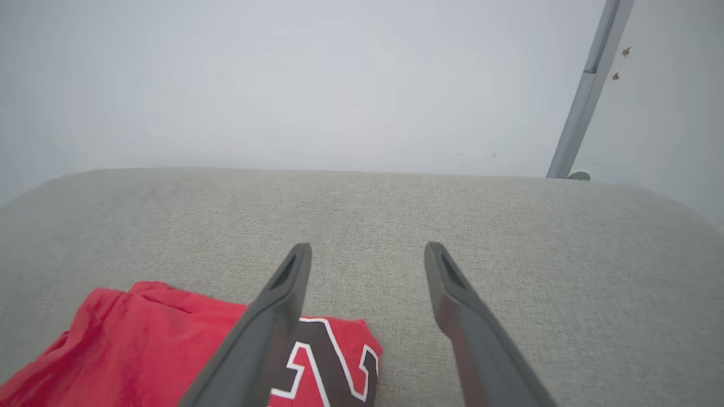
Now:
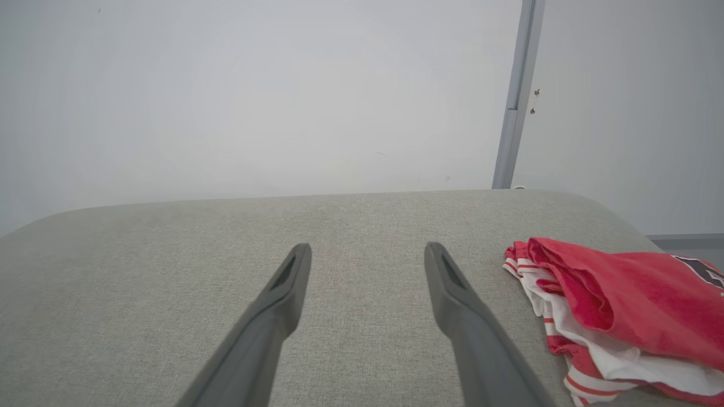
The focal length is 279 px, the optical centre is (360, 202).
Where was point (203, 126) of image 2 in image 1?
[211, 84]
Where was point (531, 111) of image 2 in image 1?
[615, 76]
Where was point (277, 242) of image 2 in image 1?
[275, 238]
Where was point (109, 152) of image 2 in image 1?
[118, 110]
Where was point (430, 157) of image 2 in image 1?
[474, 130]
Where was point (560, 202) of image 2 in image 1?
[646, 207]
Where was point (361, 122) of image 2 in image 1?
[392, 83]
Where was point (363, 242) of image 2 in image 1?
[380, 249]
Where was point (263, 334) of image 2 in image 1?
on the gripper
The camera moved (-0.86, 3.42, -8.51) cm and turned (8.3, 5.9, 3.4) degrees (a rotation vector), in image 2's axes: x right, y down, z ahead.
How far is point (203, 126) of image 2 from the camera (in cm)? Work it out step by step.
Match in image 1: (211, 84)
Lens distortion: small
Corrected for the turn = (211, 84) rotated by (-8.3, -5.9, -3.4) degrees = (174, 133)
Parallax in x = 174 − 203 = -29 px
Pixels from centre = 174 − 360 = -186 px
Depth = (focal length × move right − pixels from centre × move ahead) / parallax = (279 × (-0.86) − (-186) × (-8.51)) / (-29) = (-239.94 − 1582.86) / (-29) = -1822.8 / (-29) = 62.9 cm
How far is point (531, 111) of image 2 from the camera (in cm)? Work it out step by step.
Match in image 1: (615, 76)
Lens distortion: too large to triangulate
Depth ≈ 61.3 cm
